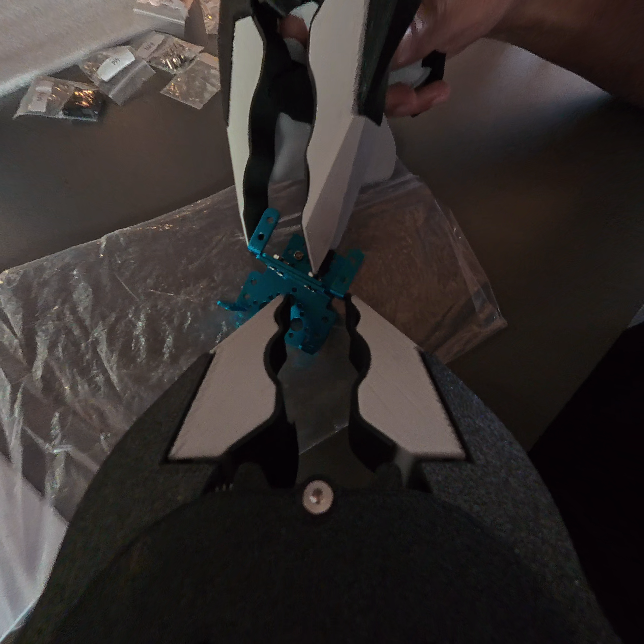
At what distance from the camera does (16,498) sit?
13.1 cm

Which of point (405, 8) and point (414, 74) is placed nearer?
point (405, 8)

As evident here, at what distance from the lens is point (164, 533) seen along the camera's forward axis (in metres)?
0.046

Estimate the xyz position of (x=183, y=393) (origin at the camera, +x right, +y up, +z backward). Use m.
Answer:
(-0.040, -0.021, -0.078)

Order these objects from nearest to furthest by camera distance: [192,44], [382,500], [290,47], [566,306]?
[382,500]
[290,47]
[566,306]
[192,44]

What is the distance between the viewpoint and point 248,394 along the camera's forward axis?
0.077 metres

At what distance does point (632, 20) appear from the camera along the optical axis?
0.168 metres

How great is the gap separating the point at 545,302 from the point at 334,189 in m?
0.163

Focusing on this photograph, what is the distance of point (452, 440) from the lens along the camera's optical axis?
0.217 feet

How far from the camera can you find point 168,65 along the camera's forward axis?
22.5 centimetres

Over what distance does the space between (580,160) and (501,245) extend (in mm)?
115

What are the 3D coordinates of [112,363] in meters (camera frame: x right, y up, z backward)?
(-0.118, -0.024, -0.152)

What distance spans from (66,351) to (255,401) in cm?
14.9

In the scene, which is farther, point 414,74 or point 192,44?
point 192,44

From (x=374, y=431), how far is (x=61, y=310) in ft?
0.638

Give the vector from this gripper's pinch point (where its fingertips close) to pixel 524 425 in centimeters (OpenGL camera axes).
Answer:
(11.5, -7.3, -0.1)

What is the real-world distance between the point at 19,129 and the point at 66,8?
0.136 meters

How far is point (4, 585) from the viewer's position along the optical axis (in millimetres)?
120

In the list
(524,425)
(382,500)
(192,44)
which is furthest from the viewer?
(192,44)

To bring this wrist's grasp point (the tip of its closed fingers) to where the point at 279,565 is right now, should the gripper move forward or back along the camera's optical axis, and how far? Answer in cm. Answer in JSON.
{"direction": "back", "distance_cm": 11.0}

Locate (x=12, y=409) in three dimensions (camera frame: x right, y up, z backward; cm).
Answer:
(-16.3, -4.6, -14.3)

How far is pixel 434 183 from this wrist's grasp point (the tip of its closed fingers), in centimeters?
13.3

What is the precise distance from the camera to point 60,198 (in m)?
0.183

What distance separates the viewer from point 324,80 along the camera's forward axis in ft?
0.330

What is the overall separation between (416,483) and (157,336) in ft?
0.507

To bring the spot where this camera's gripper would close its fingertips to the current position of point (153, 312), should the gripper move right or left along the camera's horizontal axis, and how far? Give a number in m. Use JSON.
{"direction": "left", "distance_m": 0.101}
